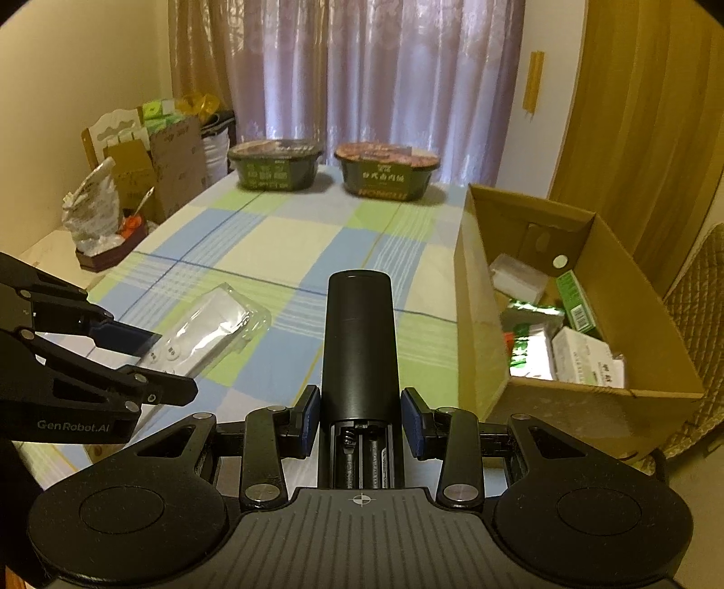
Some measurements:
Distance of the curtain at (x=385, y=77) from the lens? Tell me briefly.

I'd estimate 1.269 m.

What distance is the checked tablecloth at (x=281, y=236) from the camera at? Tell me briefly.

Estimated at 0.544 m.

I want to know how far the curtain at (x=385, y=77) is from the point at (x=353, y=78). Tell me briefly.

Best guess: 0.149 m.

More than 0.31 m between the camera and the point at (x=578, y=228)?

yes

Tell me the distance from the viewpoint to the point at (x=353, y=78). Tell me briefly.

Close to 1.292 m.

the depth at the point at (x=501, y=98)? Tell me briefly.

Around 1.167 m.

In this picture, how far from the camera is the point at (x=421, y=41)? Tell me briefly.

Maybe 1.108 m.

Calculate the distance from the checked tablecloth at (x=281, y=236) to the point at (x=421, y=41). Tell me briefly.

I'd say 1.265 m.

